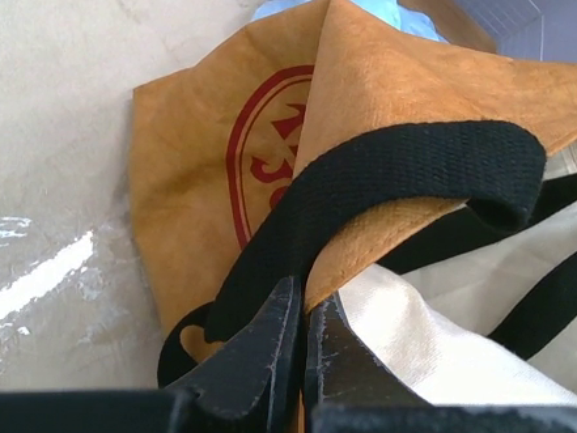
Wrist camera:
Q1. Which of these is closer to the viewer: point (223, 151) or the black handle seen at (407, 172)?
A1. black handle seen at (407, 172)

